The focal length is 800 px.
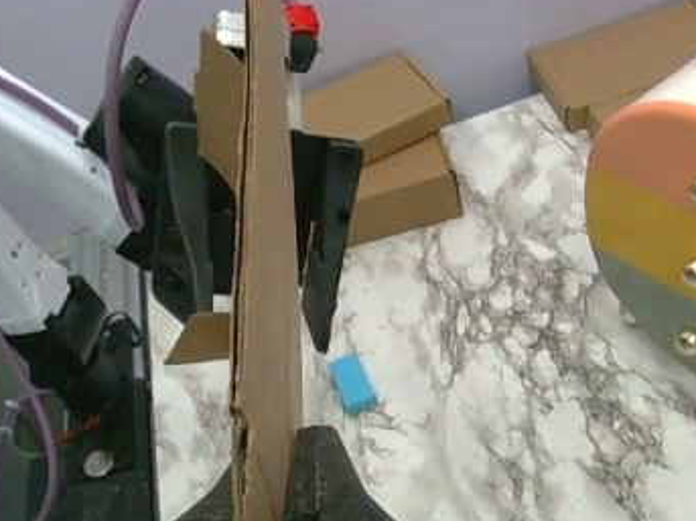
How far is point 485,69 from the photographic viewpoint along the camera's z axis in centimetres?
100.0

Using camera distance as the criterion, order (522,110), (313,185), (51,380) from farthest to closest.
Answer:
(522,110) > (51,380) > (313,185)

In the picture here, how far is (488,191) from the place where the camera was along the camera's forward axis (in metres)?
0.882

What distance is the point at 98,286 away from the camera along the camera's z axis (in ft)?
3.087

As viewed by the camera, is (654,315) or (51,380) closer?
(654,315)

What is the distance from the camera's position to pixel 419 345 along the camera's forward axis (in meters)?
0.757

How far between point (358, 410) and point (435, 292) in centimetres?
15.2

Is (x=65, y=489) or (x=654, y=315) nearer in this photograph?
(x=654, y=315)

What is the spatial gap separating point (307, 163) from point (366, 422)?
1.045 ft

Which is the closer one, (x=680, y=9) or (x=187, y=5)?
(x=187, y=5)

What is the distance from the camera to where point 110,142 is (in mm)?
511

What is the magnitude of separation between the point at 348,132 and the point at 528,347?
0.302 m

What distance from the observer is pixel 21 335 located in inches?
27.24

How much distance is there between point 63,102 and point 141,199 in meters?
0.426

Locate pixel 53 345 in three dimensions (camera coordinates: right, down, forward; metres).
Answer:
(-0.262, 0.076, 0.699)

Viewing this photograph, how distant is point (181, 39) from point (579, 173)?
1.490ft

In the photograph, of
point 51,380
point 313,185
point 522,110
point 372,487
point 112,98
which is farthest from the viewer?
point 522,110

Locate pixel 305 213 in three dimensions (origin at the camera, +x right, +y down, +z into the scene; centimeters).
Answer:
(-2.5, -2.6, 47.1)

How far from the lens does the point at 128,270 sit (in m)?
0.947

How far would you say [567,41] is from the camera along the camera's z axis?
98.5cm

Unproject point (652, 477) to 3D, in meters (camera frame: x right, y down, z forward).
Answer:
(0.234, 0.167, 0.604)

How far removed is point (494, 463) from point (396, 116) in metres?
0.385

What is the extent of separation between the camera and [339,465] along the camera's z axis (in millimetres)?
114
